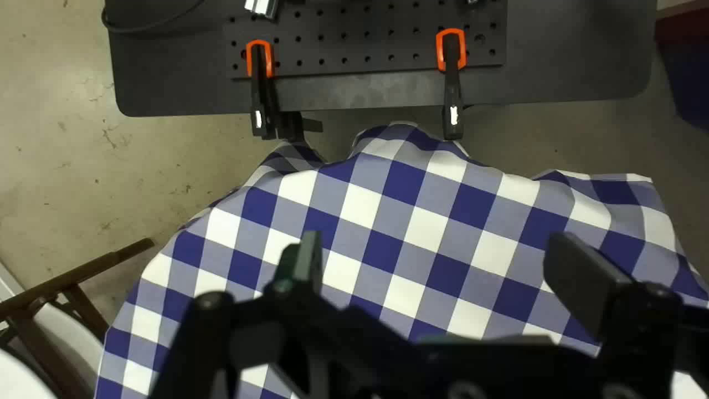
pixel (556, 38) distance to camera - 44.2 cm.
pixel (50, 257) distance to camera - 152.7 cm.
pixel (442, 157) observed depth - 47.4 cm.
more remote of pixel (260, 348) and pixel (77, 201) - Pixel (77, 201).
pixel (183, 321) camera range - 10.3 cm.
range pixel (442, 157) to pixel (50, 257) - 165.3 cm.
